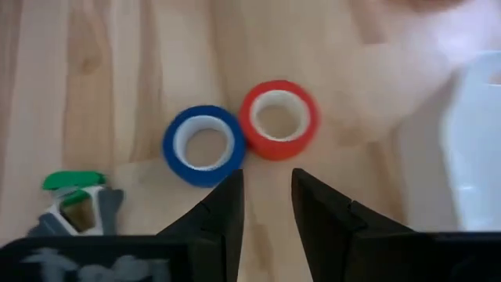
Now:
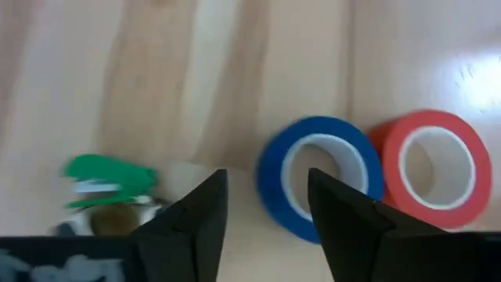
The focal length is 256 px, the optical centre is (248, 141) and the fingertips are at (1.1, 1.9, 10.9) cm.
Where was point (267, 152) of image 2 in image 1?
[164, 139]
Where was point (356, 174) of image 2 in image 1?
[227, 135]
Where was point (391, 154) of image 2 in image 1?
[245, 116]
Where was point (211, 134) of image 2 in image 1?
[138, 142]
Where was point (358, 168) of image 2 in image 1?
[225, 130]
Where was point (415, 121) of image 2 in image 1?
[257, 91]
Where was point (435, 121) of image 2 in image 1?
[270, 87]
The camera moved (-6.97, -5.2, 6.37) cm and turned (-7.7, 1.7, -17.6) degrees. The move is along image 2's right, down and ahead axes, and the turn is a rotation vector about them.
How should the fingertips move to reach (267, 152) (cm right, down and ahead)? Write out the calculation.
Match in image 1: (164, 139)
Lens distortion: small
Without the rotation = (164, 139) rotated by (7.7, -1.7, 17.6) degrees = (164, 77)
Disparity in x = 164 - 267 = -103 px
Pixels from centre = 164 - 248 = -84 px
Depth = (focal length * move right - pixels from centre * move ahead) / disparity = (256 * (-6.97) - (-84) * 6.37) / (-103) = (-1784.32 - (-535.08)) / (-103) = -1249.24 / (-103) = 12.1 cm
Right of the camera = (x - centre x) * depth / focal length = (267 - 248) * 12.1 / 256 = 0.9 cm
Down from the camera = (y - centre y) * depth / focal length = (152 - 141) * 12.1 / 256 = 0.5 cm
Offset = (right, down, depth) - fingertips = (0.9, 0.5, 12.1) - (1.1, 1.9, 10.9) = (-0.2, -1.4, 1.2) cm
Is that point where the fingertips would close? maybe
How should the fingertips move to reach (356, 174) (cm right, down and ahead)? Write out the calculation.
Match in image 1: (227, 135)
Lens distortion: small
Without the rotation = (227, 135) rotated by (7.7, -1.7, 17.6) degrees = (227, 93)
Disparity in x = 227 - 356 = -129 px
Pixels from centre = 227 - 248 = -21 px
Depth = (focal length * move right - pixels from centre * move ahead) / disparity = (256 * (-6.97) - (-21) * 6.37) / (-129) = (-1784.32 - (-133.77)) / (-129) = -1650.55 / (-129) = 12.8 cm
Right of the camera = (x - centre x) * depth / focal length = (356 - 248) * 12.8 / 256 = 5.4 cm
Down from the camera = (y - centre y) * depth / focal length = (174 - 141) * 12.8 / 256 = 1.7 cm
Offset = (right, down, depth) - fingertips = (5.4, 1.7, 12.8) - (1.1, 1.9, 10.9) = (4.3, -0.2, 1.9) cm
Is that point where the fingertips would close? no
